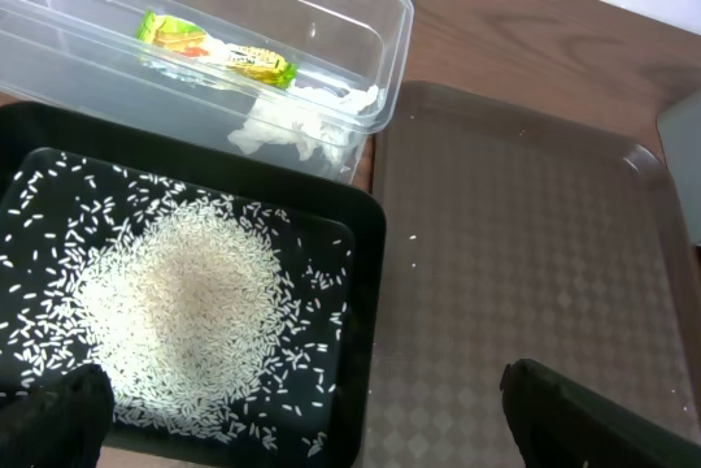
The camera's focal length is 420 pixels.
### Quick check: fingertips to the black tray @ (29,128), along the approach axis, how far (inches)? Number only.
8.6

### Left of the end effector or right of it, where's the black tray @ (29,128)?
left

